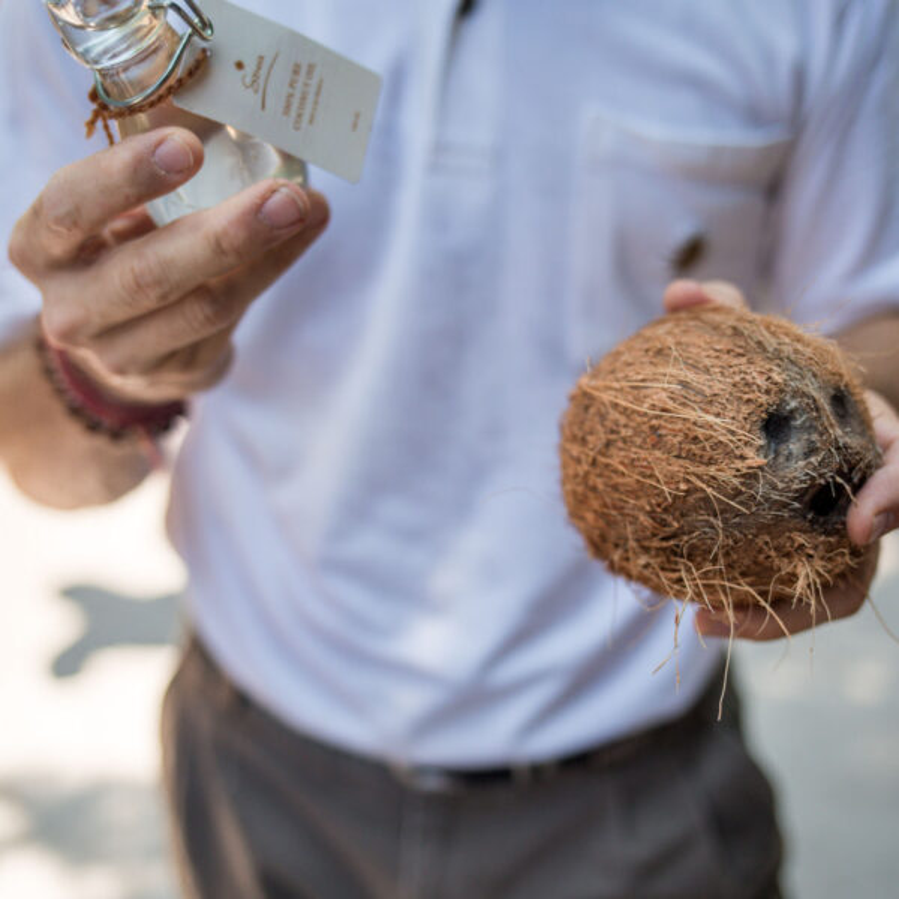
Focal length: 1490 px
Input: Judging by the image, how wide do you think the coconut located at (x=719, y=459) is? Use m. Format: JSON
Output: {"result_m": 0.118}
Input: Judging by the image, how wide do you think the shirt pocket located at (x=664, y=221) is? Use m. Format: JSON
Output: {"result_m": 0.115}
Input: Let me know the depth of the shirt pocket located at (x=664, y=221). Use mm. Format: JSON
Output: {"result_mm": 711}
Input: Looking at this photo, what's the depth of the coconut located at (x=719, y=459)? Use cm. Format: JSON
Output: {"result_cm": 59.3}
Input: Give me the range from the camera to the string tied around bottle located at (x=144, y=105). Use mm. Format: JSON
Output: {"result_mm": 532}
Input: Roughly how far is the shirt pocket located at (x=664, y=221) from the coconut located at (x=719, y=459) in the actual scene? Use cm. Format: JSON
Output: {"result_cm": 16.4}
